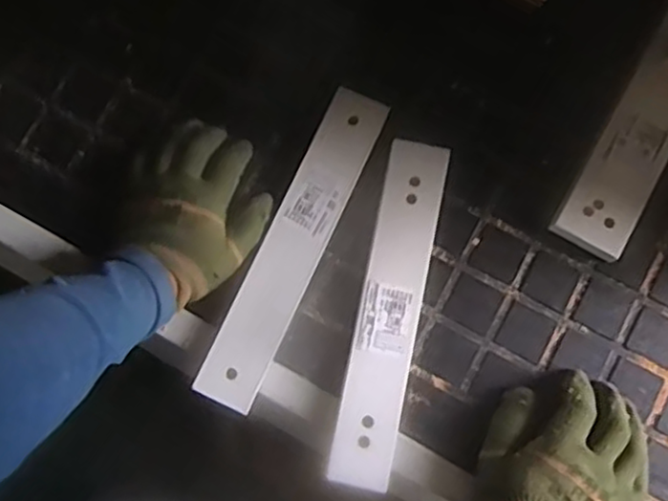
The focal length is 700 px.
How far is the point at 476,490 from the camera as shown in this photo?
576 millimetres

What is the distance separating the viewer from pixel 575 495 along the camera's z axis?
541mm

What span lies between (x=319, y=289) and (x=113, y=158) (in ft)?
0.736

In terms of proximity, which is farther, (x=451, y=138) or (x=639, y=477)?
(x=451, y=138)

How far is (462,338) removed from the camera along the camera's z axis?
2.016ft

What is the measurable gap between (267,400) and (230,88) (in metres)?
0.289

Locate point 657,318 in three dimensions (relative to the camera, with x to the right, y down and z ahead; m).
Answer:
(0.281, 0.059, 0.628)

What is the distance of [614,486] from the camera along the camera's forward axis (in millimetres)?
553

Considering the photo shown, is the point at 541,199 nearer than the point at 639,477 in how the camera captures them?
No

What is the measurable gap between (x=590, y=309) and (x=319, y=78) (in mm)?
317

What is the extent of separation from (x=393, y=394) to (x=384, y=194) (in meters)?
0.172

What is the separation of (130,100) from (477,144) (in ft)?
1.064

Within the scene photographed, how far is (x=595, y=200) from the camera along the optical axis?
62.7cm

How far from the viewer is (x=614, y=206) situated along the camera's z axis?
0.625 meters

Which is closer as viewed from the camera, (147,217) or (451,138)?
(147,217)

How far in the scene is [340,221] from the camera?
62.7 cm

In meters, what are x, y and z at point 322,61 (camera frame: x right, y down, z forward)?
(-0.011, -0.176, 0.652)

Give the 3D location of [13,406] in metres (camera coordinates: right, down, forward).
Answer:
(-0.178, 0.087, 0.380)

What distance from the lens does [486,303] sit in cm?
62.3

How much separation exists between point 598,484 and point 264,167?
0.378 meters

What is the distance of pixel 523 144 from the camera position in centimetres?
65.6
